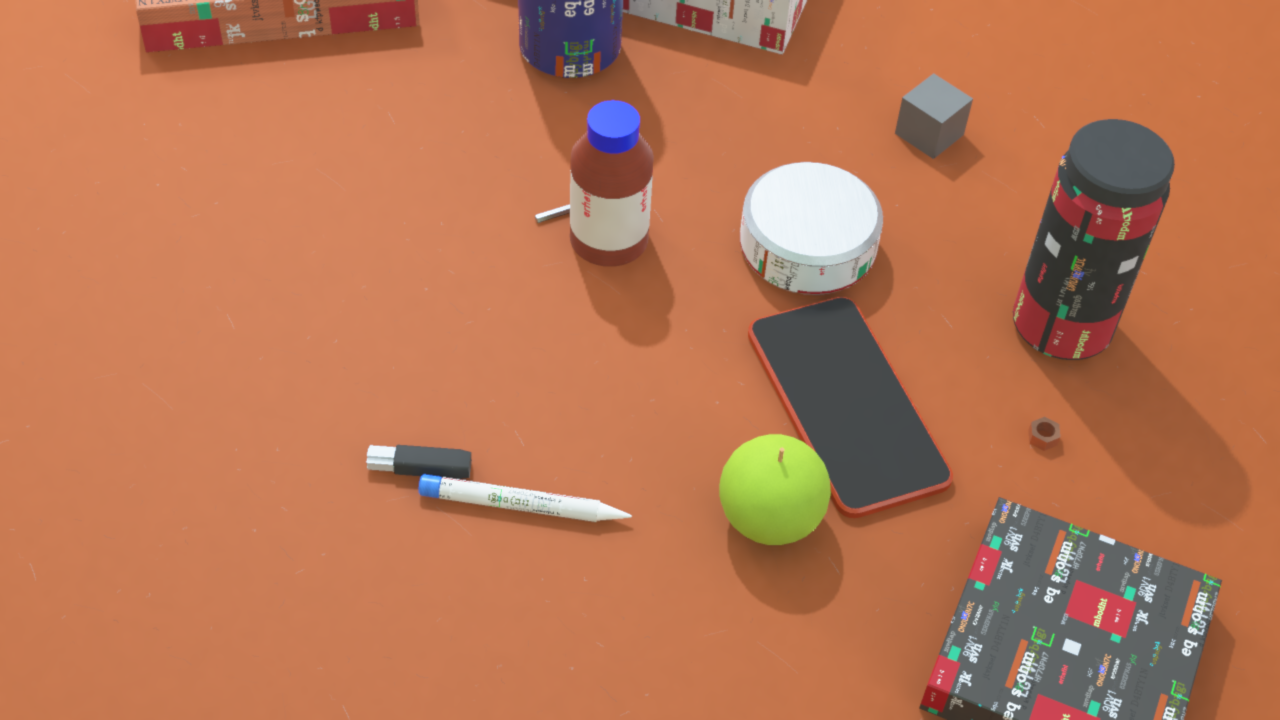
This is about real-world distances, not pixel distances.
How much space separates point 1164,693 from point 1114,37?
0.525 metres

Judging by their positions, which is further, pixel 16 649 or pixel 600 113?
pixel 600 113

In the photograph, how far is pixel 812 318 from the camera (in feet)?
3.506

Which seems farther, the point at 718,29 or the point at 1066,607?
the point at 718,29

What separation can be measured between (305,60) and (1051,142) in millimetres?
498

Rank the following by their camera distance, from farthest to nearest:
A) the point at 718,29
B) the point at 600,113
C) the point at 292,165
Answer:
1. the point at 718,29
2. the point at 292,165
3. the point at 600,113

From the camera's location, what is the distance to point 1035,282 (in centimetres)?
103.4

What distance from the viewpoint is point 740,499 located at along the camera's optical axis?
94.7 centimetres

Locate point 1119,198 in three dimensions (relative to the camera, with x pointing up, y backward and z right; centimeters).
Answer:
(8.6, -95.4, 25.5)

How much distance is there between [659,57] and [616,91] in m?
0.045

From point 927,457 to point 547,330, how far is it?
0.235 m

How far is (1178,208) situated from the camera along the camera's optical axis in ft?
3.766

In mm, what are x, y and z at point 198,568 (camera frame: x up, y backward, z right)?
(-111, -956, -235)

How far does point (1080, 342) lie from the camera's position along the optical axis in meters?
1.047

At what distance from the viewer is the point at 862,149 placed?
1169 millimetres

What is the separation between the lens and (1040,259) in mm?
1022

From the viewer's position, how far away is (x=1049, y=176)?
1161mm

